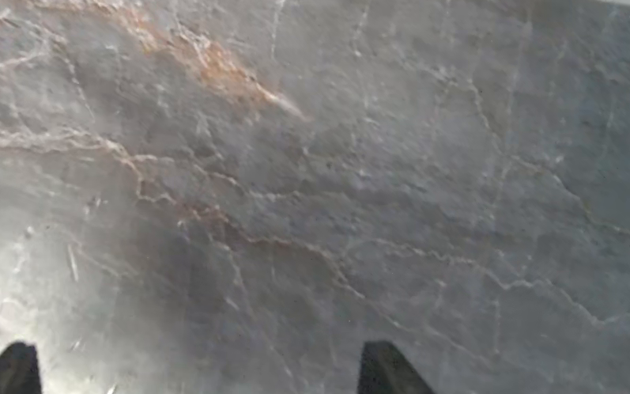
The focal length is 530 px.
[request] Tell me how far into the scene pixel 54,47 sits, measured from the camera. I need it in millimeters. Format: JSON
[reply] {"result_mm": 122}
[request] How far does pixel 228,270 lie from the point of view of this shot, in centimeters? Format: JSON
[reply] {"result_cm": 14.3}
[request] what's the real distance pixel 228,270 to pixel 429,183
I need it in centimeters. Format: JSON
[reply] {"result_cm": 5.7}
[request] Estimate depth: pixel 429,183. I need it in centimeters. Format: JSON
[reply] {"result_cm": 15.4}
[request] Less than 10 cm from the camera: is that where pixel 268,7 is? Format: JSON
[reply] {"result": false}
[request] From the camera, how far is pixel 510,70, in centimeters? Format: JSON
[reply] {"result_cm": 15.6}
